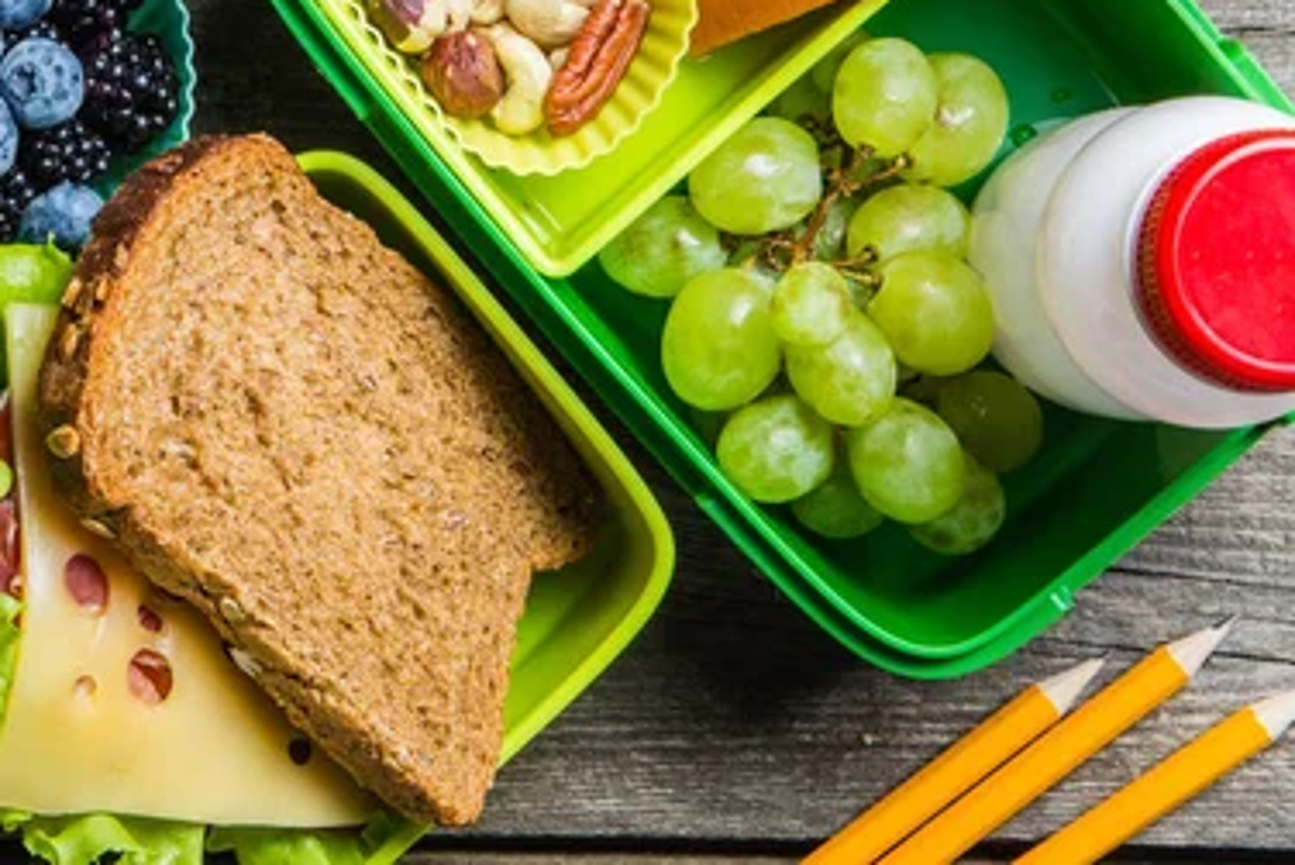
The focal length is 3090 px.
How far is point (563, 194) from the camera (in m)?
0.575
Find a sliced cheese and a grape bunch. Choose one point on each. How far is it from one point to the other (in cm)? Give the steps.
Sliced cheese: pixel (136, 680), depth ≈ 53.5 cm
Grape bunch: pixel (845, 301), depth ≈ 55.0 cm
Gap across the image ≈ 14.2 cm
Depth gap = 55.0 - 53.5 = 1.5 cm
Straight-line distance = √(gap across the image² + depth gap²) = √(14.2² + 1.5²) = 14.3 cm
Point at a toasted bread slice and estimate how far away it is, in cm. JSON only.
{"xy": [315, 463], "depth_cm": 54.2}
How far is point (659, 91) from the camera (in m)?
0.557
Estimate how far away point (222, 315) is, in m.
0.540
